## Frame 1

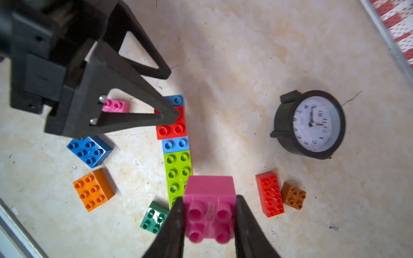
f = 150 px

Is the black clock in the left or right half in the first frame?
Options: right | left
right
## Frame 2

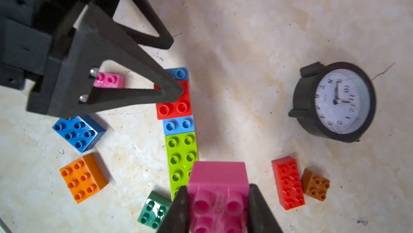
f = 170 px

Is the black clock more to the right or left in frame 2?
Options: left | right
right
